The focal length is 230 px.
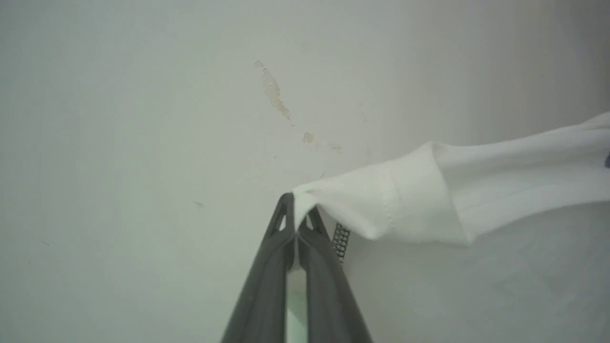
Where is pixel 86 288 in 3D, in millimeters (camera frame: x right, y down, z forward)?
(-282, 159, 294)

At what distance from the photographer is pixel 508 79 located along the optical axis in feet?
1.36

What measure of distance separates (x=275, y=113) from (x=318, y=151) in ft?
0.27

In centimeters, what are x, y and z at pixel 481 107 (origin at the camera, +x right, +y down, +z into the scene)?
(31.3, -10.4, 40.2)

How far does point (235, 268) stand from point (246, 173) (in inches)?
5.37

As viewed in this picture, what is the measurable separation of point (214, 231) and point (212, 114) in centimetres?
15.9

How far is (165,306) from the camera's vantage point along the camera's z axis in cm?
31.7

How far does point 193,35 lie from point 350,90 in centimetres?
22.0

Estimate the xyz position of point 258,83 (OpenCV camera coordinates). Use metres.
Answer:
(-0.062, -0.115, 0.326)

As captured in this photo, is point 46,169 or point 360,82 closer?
point 46,169

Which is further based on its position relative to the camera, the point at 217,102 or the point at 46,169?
the point at 217,102

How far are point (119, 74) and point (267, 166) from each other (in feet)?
0.64

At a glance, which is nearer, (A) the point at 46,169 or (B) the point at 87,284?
(A) the point at 46,169

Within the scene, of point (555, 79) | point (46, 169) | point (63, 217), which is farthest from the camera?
point (555, 79)

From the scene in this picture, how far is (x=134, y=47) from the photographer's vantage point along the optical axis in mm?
231

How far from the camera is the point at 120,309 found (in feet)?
1.00

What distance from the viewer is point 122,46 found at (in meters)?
0.23

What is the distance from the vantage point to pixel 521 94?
1.379 feet

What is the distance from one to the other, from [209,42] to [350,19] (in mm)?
208

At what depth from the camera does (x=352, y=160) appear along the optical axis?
359 millimetres

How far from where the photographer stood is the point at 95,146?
25.0cm

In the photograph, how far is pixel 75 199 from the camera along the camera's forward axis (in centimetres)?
27.2

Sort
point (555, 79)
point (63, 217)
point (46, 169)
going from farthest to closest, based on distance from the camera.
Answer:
point (555, 79), point (63, 217), point (46, 169)
